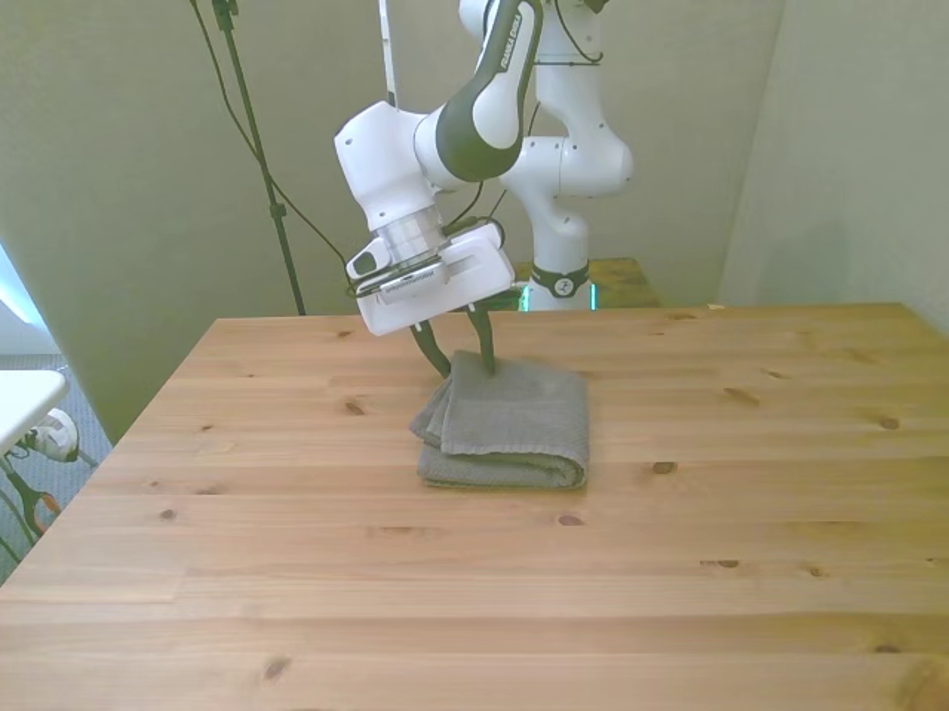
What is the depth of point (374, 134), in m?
0.647
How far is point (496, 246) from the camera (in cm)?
69.3
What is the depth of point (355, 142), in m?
0.648
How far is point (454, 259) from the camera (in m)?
0.703
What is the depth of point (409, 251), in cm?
68.0
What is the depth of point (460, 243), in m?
0.692
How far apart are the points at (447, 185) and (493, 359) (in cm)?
22.1
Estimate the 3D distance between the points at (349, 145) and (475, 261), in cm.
19.1
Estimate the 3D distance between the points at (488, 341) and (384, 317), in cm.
13.5
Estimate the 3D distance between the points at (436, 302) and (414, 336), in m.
0.060
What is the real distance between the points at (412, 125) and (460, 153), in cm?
10.7
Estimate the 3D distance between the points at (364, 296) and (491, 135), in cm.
25.1
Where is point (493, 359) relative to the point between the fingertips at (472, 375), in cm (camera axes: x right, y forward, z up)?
2.7, -2.6, 2.2
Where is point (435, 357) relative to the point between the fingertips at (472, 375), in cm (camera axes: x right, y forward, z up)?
-4.8, -1.2, 2.3
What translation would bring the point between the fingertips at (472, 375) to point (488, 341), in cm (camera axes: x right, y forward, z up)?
2.1, -3.3, 4.4
